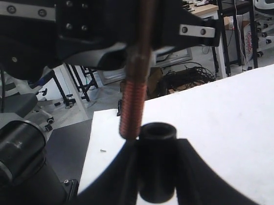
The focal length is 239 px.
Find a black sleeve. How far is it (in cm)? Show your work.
Position in the image: (156, 165)
Opposite edges: (157, 122), (157, 203)
Apparent span = 203 - 122 = 81 px
Actual span ~ 3.7 cm
Distance = focal length * actual span / apparent span = 239 * 3.7 / 81 = 10.9 cm
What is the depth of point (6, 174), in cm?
34.1
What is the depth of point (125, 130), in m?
0.107
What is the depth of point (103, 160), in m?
0.513
